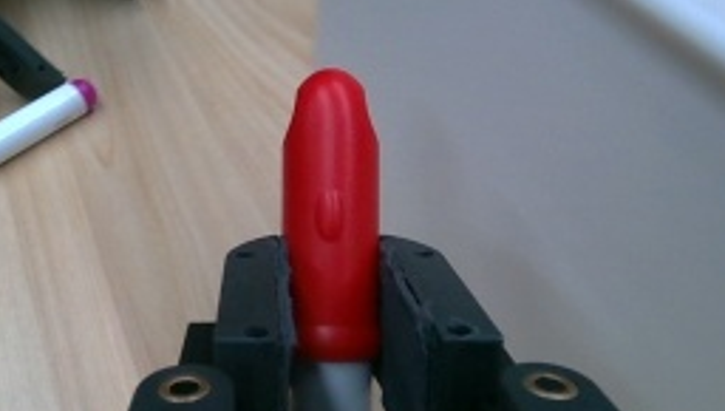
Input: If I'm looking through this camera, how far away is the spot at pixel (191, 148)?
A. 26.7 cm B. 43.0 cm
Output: A
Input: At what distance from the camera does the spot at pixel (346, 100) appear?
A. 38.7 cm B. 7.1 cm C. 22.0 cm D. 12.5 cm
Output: D
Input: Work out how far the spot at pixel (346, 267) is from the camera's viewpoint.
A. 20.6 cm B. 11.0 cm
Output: B
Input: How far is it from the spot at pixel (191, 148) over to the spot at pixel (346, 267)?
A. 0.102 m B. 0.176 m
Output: B
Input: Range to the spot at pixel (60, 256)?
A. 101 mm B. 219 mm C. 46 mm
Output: B
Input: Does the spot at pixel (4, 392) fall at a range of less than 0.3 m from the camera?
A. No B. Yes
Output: B
